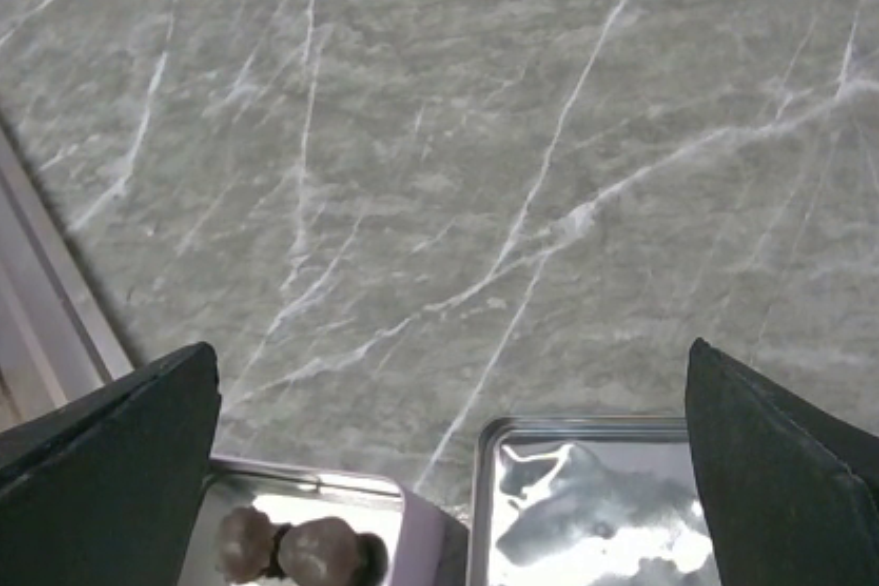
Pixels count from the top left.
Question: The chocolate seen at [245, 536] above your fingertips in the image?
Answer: no

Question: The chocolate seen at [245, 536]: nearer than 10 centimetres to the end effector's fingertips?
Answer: no

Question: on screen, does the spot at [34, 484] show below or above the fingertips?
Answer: below

